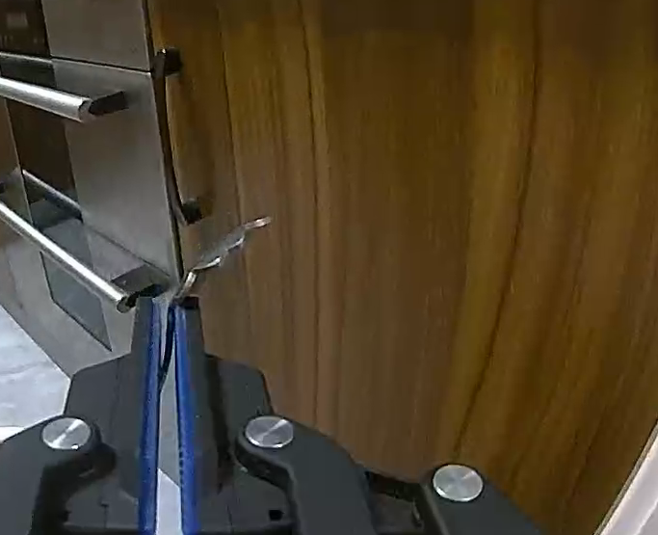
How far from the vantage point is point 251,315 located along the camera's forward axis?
51.6cm

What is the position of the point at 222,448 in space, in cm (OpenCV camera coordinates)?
(-1.5, 2.7, 8.6)

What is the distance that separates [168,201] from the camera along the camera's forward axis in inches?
20.98

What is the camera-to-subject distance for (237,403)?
96 mm

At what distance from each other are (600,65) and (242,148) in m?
0.27

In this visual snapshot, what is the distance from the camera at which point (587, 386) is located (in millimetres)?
318

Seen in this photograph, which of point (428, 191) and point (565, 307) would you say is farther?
point (428, 191)

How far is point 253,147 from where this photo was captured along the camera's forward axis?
0.42 m

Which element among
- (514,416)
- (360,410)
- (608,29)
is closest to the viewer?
(608,29)

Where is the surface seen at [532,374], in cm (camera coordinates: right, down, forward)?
(12.5, 6.6, 34.2)

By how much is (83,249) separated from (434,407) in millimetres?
500

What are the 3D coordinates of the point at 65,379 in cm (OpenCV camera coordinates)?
(-49.3, 23.0, 105.5)

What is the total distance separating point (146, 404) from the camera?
9.2cm

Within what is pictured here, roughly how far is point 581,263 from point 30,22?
2.032ft

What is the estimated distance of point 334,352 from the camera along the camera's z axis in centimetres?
45.7

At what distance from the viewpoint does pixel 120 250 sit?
64.3cm

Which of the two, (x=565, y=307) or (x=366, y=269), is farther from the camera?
(x=366, y=269)

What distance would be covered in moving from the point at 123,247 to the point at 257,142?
0.29m

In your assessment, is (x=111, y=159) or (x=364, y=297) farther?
(x=111, y=159)

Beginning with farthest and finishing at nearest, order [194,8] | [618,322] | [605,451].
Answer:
[194,8] → [605,451] → [618,322]

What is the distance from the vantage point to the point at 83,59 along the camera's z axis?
0.53 m

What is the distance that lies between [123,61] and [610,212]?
16.48 inches

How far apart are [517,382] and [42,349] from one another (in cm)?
101.6
